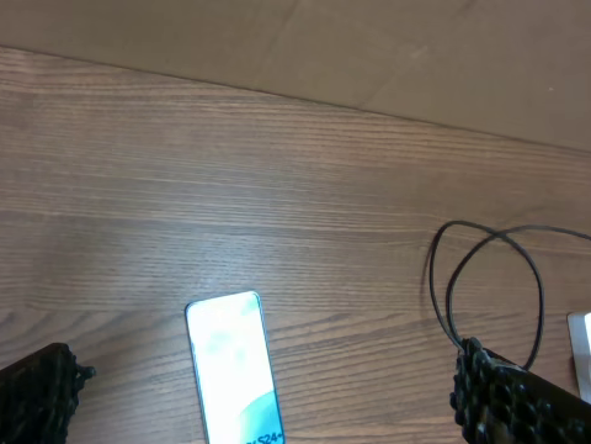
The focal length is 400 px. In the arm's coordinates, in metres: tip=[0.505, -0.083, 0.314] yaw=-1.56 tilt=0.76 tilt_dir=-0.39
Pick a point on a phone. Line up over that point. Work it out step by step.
Phone: pixel (240, 407)
Spot straight below the gripper: (154, 326)
Gap right in the image ≈ 0.086 m
Gap up in the image ≈ -0.076 m
Image right, in the arm's axes = (cos(yaw), sin(yaw)) = (cos(-1.56), sin(-1.56)) = (0.011, -1.000)
Image up, in the arm's axes = (-sin(yaw), cos(yaw)) = (1.000, 0.011)
Move = gap right * image right + gap up * image up = 0.086 * (0.011, -1.000) + (-0.076) * (1.000, 0.011) = (-0.075, -0.087) m
Goal = tip + move = (0.505, -0.083) + (-0.075, -0.087) = (0.430, -0.170) m
Distance to move = sqrt((-0.075)^2 + (-0.087)^2) = 0.115 m
Already lined up (within 0.02 m)? 0.115 >= 0.02, so no
